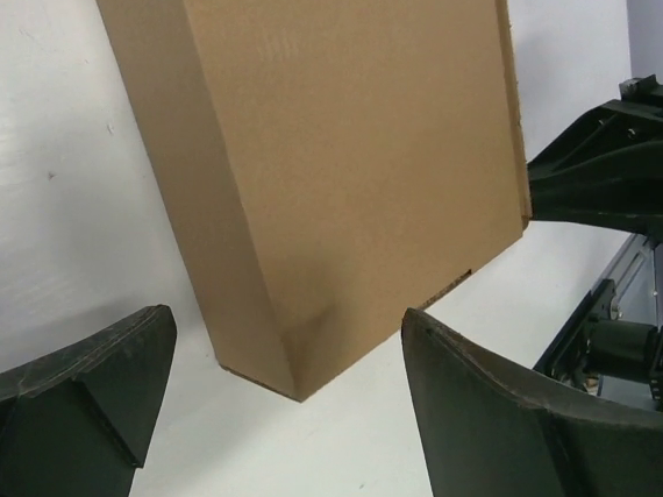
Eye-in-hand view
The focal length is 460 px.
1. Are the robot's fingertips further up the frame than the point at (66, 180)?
No
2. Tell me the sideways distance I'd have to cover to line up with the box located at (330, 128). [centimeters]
Right by 1.5 cm
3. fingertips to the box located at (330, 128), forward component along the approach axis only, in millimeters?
~61 mm
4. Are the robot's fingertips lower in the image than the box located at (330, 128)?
Yes
